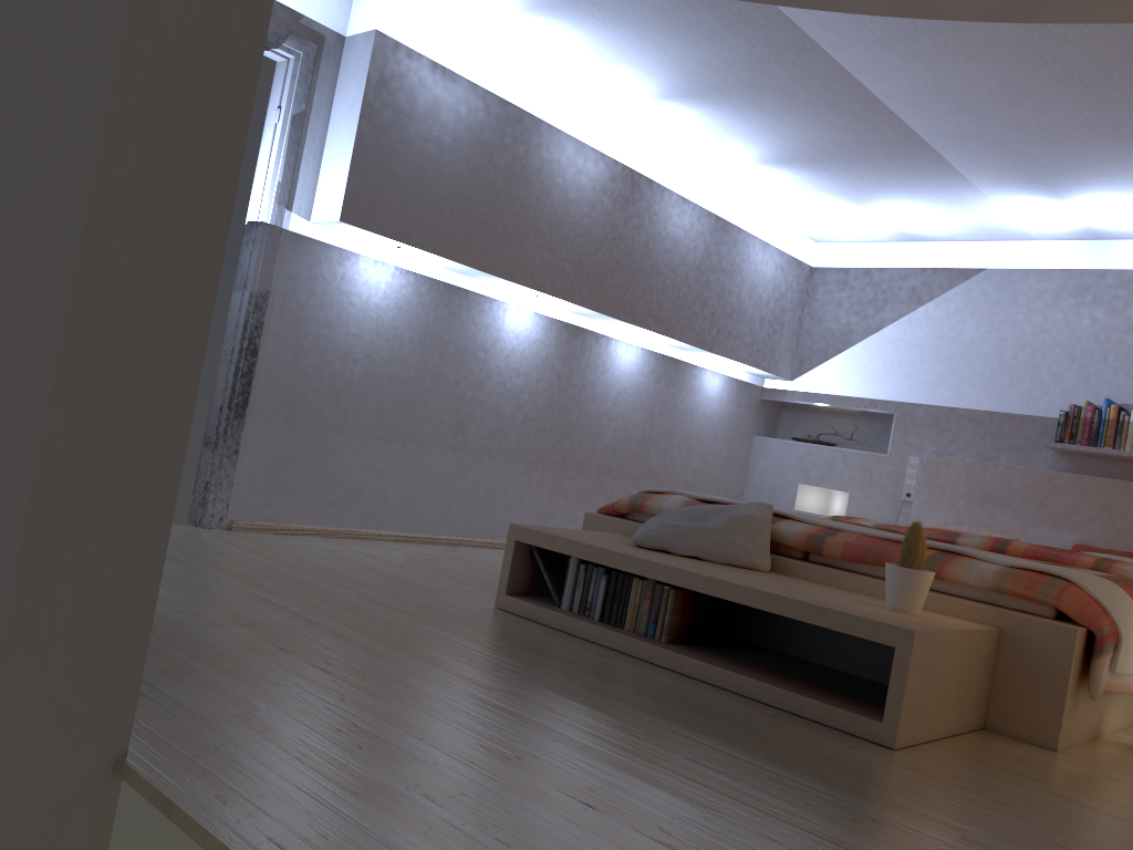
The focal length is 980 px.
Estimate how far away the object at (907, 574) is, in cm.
294.7
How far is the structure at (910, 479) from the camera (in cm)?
630.2
